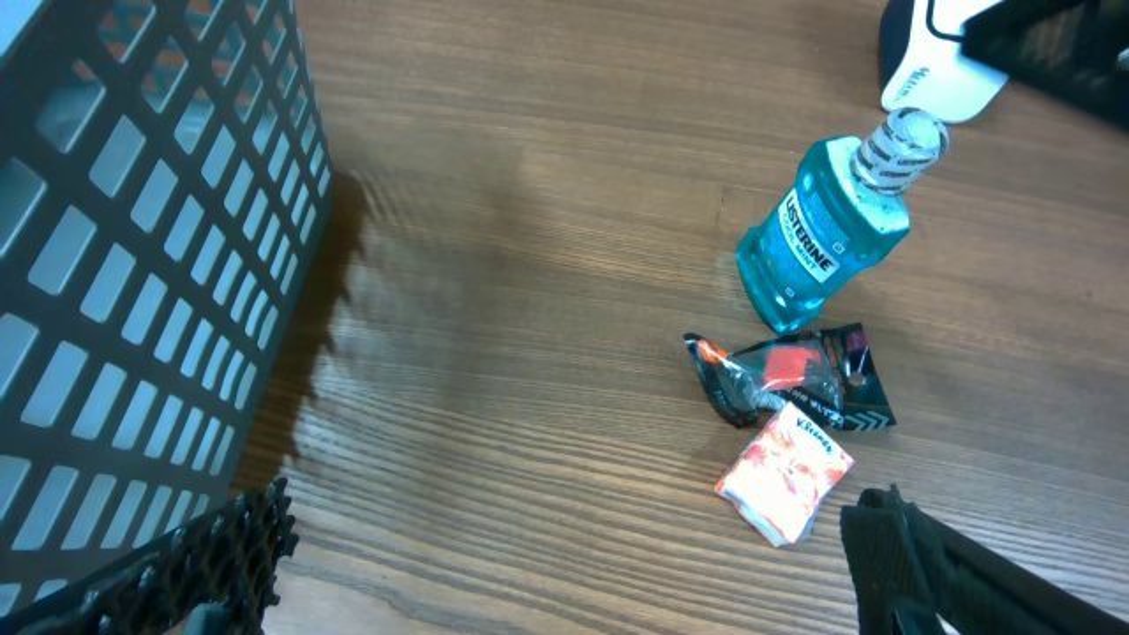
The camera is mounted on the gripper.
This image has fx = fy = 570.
the mouthwash bottle grasp width = 69 millimeters
